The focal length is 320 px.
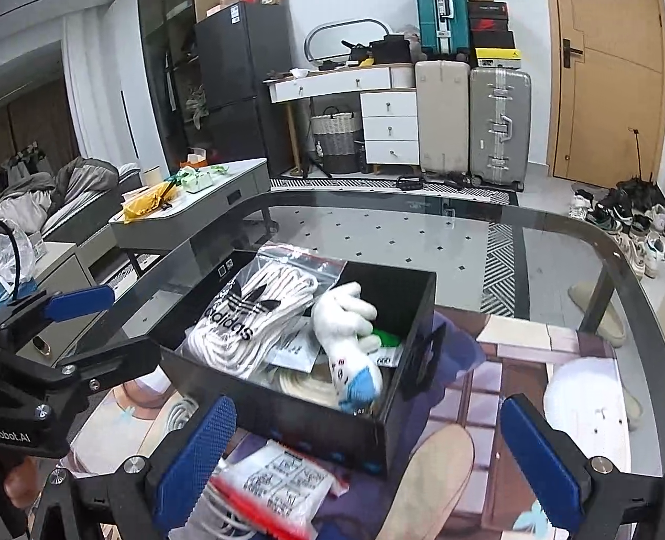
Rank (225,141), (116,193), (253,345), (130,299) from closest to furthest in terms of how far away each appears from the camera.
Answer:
1. (253,345)
2. (130,299)
3. (116,193)
4. (225,141)

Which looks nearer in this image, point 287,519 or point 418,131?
point 287,519

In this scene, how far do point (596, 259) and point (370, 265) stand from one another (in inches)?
14.08

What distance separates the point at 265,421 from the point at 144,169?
11.805 ft

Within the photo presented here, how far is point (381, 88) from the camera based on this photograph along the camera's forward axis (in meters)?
1.678

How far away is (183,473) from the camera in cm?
6.6

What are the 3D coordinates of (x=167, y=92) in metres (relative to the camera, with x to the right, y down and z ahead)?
(-1.516, -1.634, 2.308)

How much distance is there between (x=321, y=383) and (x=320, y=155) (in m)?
2.223

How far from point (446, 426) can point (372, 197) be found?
0.448 metres

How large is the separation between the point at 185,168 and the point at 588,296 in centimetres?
130.9

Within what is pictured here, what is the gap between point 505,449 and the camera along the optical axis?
160mm

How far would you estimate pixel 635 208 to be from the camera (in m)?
1.208

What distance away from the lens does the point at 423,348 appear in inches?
7.26

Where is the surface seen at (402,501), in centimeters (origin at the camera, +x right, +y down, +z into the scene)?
(3.8, 13.4, 14.8)

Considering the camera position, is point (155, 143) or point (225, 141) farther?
point (155, 143)

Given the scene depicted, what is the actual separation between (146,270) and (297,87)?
1.437m

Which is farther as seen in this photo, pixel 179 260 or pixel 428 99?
pixel 428 99

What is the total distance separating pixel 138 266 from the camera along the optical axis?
4.267 feet

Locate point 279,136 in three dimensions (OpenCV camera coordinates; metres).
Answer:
(-0.412, -0.991, 2.230)

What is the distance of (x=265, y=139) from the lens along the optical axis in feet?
7.076

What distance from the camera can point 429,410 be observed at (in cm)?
19.8

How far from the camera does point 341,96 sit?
2218 millimetres

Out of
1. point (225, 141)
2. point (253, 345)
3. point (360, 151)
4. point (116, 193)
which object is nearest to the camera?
point (253, 345)
